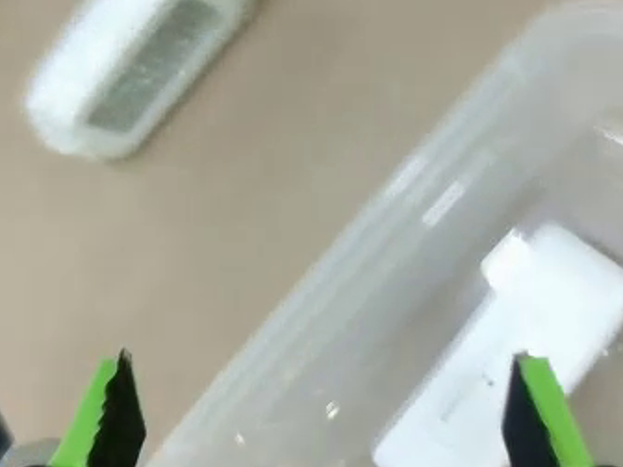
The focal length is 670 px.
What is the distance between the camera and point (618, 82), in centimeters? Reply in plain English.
From where the picture was taken, point (618, 82) is about 27.4cm away.
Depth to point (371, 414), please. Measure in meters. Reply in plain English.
Seen from the camera, point (371, 414) lies at a depth of 0.366m.
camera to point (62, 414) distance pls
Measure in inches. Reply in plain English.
Relative to the camera, point (62, 414) sits at a depth of 18.9in.
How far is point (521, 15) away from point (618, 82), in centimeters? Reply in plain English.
Measured in 3D, the distance from point (521, 15) to point (618, 82) is 9.1cm.
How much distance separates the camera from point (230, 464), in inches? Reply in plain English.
Looking through the camera, point (230, 464) is about 13.7in away.
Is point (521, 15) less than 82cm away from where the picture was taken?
Yep
